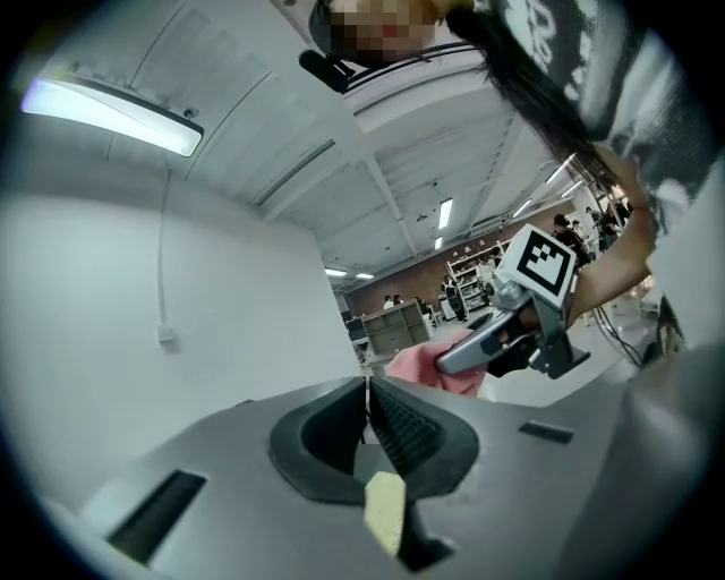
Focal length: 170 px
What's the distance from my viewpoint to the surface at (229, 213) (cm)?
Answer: The range from the camera to the surface at (229, 213) is 127 cm.
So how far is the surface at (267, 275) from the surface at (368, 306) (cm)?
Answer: The segment joining the surface at (267, 275) and the surface at (368, 306) has a length of 350 cm.
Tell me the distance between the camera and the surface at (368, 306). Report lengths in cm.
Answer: The z-distance from the camera to the surface at (368, 306) is 478 cm.
